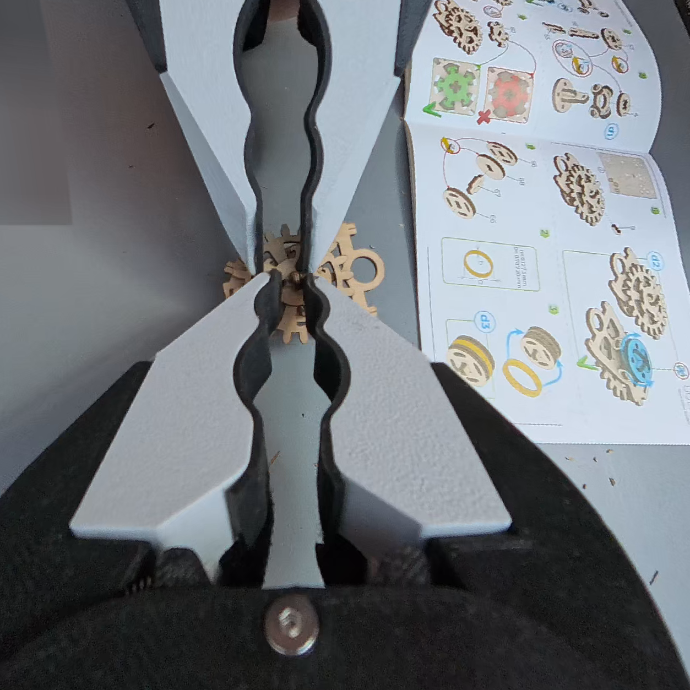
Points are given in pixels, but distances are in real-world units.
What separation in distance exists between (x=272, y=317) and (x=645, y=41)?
278 mm

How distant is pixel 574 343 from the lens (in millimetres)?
211

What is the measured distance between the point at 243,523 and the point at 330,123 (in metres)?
0.107

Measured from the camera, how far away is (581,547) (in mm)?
68

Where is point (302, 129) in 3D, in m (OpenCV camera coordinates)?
(-0.022, -0.102, 0.201)

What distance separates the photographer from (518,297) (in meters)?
0.209

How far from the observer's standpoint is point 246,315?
108 millimetres

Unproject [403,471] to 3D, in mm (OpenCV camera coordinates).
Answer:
(9, 20, 75)

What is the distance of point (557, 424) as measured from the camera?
19.8 centimetres

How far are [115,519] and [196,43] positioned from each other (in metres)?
0.116

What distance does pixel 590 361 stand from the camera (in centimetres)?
21.1

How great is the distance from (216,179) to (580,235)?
0.592ft

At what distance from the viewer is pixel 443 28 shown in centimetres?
21.8

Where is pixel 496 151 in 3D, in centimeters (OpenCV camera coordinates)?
(7.3, -9.7, 22.3)

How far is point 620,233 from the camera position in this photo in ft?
0.764

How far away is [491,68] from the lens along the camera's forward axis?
0.223 meters
